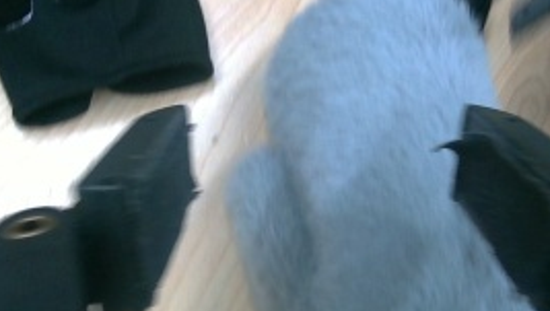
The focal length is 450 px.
**Question:** depth from camera for the spot at (15,130)
Give it in centimetres. Just the number.
**Answer:** 18.8

**Question:** How far from the camera would you say the spot at (266,169) is in centimetres? Just the number.
**Answer:** 18.2

**Question:** Compute the depth of the spot at (207,44) in camera coordinates. Give it in centimetres. Just the number.
**Answer:** 20.5

**Question:** Next: the spot at (42,190) or the spot at (542,161), which is closer to the camera?
**Answer:** spot at (542,161)

**Question:** Compute the depth of the spot at (363,151) in camera coordinates. Give it in centimetres. Just the number.
**Answer:** 13.4

**Question:** What's the z-distance of the spot at (237,134) from the camera in centimetres? Just the number.
**Answer:** 19.9

**Question:** Distance from the spot at (542,161) to the spot at (207,44) in centimetres? Just the number.
**Answer:** 16.2

